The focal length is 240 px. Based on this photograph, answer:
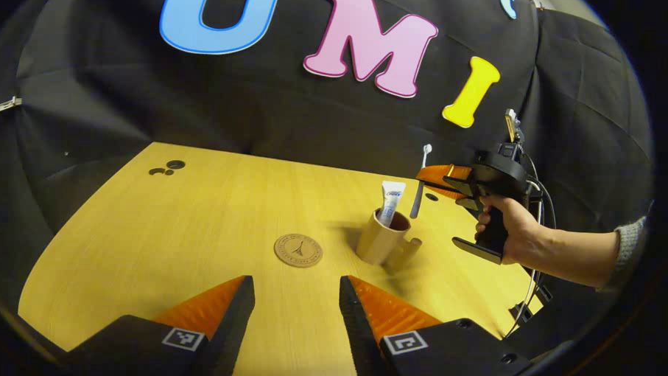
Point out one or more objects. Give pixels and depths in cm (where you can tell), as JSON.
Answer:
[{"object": "sleeved forearm", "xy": [575, 254]}, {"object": "wooden desktop", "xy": [185, 236], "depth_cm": 35.3}, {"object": "white toothpaste tube", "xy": [390, 202], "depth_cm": 42.3}, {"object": "round brown coaster", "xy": [298, 250], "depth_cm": 42.1}, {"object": "tan cup", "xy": [382, 238], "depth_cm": 41.8}]

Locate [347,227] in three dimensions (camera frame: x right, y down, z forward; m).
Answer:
(0.032, 0.103, 0.534)

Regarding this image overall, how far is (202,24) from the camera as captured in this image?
0.376 m

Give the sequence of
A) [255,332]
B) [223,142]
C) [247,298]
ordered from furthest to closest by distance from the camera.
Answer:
[223,142] → [255,332] → [247,298]

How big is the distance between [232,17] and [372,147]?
1.979ft

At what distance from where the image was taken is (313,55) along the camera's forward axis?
52.5 centimetres

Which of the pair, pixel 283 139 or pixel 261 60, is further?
pixel 283 139

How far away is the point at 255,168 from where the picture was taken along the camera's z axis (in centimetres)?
64.3

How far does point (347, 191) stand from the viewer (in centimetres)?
68.4

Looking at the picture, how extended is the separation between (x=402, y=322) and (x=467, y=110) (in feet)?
2.755

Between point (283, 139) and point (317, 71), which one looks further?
point (283, 139)

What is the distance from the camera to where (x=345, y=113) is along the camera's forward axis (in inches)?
25.91

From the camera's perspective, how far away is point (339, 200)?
624mm

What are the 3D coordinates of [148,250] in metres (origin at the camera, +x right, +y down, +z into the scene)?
(-0.302, 0.125, 0.290)

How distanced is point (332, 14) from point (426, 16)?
0.291m

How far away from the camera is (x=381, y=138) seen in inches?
28.89

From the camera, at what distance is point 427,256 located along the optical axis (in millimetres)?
510

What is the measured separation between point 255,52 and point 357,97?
31.7cm
